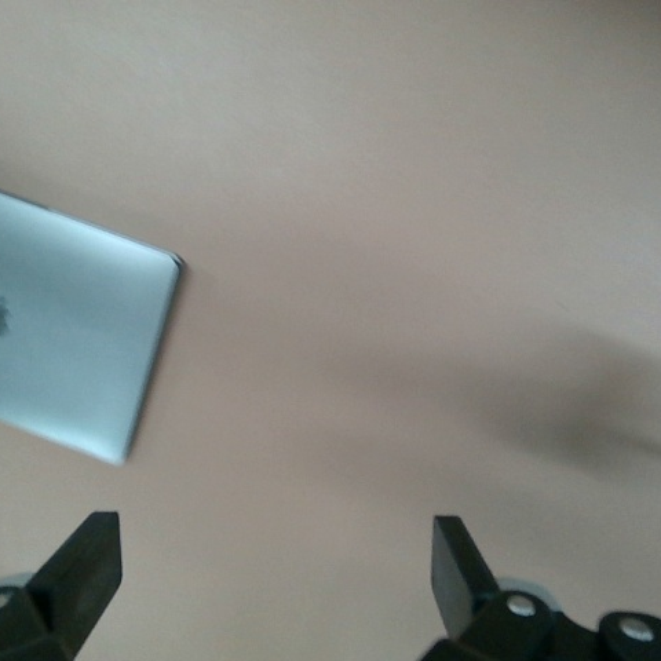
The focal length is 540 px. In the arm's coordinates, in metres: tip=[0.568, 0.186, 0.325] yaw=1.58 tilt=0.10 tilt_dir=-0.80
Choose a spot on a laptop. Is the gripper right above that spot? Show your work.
Laptop: at (17, 310)
Going straight down, the gripper lands at: (327, 331)
Offset right in the picture ~ -0.287 m
Offset up in the picture ~ 0.022 m
Picture right, in the arm's axes = (cos(yaw), sin(yaw)) = (cos(1.58), sin(1.58)) = (-0.009, 1.000)
Picture up, in the arm's axes = (-sin(yaw), cos(yaw)) = (-1.000, -0.009)
Move = offset right * picture right + offset up * picture up = -0.287 * (-0.009, 1.000) + 0.022 * (-1.000, -0.009) = (-0.019, -0.287) m
Goal = tip + move = (0.568, 0.186) + (-0.019, -0.287) = (0.549, -0.101) m
Distance to move = sqrt((-0.019)**2 + (-0.287)**2) = 0.288 m
Lined up (within 0.02 m)? 0.288 >= 0.02, so no
